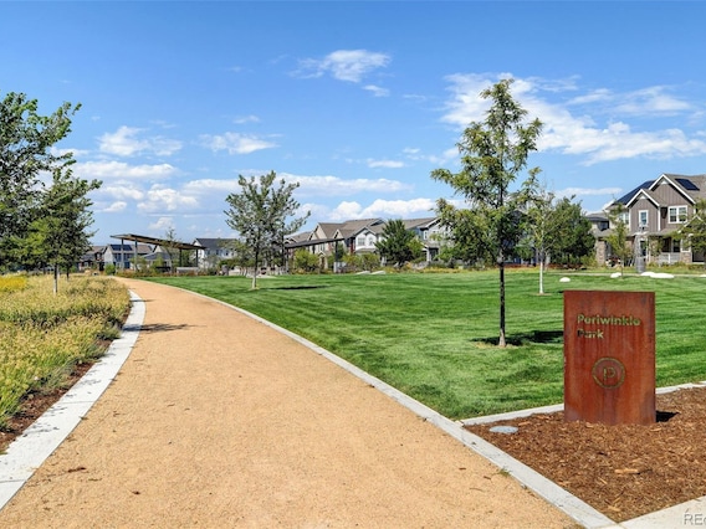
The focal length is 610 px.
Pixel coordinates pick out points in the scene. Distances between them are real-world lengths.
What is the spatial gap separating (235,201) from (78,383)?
24.5 metres

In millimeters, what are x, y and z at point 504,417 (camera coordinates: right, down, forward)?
(1848, 1878, 7444)

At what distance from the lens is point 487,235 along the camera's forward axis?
12361 mm

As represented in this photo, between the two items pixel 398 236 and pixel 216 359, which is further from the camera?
pixel 398 236

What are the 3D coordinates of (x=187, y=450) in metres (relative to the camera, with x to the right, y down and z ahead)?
(-1.78, 1.99, 6.60)

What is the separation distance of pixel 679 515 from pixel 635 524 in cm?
39

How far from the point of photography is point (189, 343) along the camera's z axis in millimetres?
14512

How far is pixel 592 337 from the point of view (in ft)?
23.3

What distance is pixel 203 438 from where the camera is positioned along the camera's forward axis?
275 inches

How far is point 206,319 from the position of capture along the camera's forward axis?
773 inches

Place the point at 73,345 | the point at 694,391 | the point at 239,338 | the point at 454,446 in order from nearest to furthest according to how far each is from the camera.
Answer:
1. the point at 454,446
2. the point at 694,391
3. the point at 73,345
4. the point at 239,338

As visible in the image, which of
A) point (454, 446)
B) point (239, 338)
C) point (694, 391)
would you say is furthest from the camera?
point (239, 338)

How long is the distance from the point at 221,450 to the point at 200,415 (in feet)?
5.15

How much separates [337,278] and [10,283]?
20.9m

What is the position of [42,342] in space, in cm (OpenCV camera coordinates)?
(-584, 147, 1165)

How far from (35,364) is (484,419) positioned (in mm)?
7317

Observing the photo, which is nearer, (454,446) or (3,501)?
(3,501)

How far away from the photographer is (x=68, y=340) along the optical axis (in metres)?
12.1

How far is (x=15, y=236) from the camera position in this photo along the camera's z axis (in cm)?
1427

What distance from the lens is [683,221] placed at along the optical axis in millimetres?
53290

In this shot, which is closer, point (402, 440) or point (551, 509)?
point (551, 509)

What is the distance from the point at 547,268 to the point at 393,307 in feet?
108

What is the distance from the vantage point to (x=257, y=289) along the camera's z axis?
111 feet
